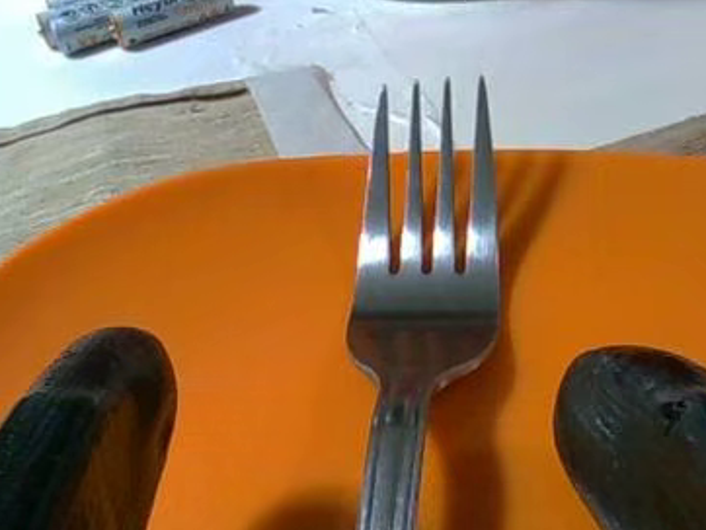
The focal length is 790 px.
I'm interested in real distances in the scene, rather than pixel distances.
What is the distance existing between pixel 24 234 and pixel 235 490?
109 millimetres

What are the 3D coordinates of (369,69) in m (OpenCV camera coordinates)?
(0.005, -0.060, 0.246)

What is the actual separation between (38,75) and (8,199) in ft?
0.339

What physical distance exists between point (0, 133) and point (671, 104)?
0.193 m

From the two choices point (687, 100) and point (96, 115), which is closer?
point (687, 100)

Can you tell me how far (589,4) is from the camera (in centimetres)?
25.2

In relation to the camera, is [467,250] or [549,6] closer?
[467,250]

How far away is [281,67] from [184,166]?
0.220ft

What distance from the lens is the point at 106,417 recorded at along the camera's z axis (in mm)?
77

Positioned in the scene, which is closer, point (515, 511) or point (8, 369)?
point (515, 511)

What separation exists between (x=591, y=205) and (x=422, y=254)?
3.3 cm

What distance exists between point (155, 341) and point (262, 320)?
4.3cm

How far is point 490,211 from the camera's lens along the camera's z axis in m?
0.146

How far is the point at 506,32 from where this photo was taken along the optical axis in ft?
0.817

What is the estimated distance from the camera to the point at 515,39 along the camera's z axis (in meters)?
0.243

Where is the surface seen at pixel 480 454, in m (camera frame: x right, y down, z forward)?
(0.019, 0.028, 0.116)

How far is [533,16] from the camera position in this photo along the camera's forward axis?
25.4 centimetres

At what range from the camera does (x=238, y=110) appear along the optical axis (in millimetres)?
230

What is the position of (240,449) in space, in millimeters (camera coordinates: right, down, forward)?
(-18, 29, 123)

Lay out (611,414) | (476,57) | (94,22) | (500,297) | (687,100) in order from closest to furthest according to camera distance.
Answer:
1. (611,414)
2. (500,297)
3. (687,100)
4. (476,57)
5. (94,22)

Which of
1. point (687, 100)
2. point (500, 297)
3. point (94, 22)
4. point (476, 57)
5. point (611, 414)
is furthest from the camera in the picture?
point (94, 22)

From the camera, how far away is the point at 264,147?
210 mm

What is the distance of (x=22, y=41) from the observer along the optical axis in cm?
32.7
